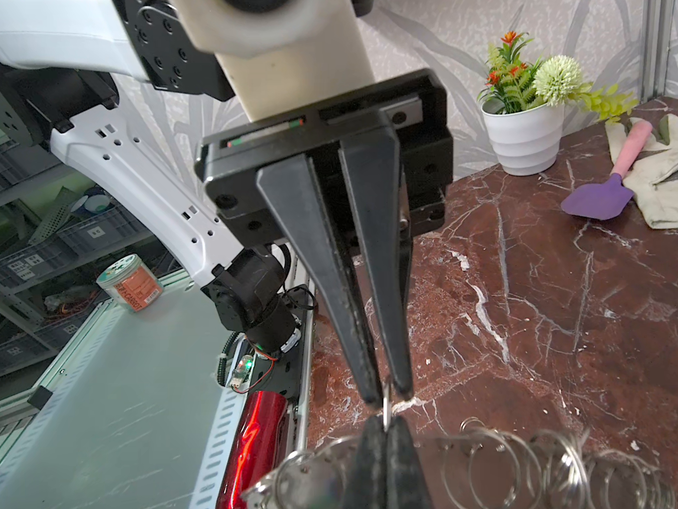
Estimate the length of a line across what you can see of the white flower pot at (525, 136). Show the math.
True size ≈ 11.2 cm
Edge pixels: (488, 136), (559, 141)
Size in pixels = √((559 − 488)² + (141 − 136)²) = 71 px
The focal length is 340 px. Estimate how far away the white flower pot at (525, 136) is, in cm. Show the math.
Depth = focal length × true size ÷ size in pixels = 340 × 11.2 ÷ 71 = 53.6 cm
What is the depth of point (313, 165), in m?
0.12
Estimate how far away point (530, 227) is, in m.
0.49
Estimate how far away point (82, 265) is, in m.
2.00
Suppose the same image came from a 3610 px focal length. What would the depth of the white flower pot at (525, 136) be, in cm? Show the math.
Depth = focal length × true size ÷ size in pixels = 3610 × 11.2 ÷ 71 = 569.5 cm
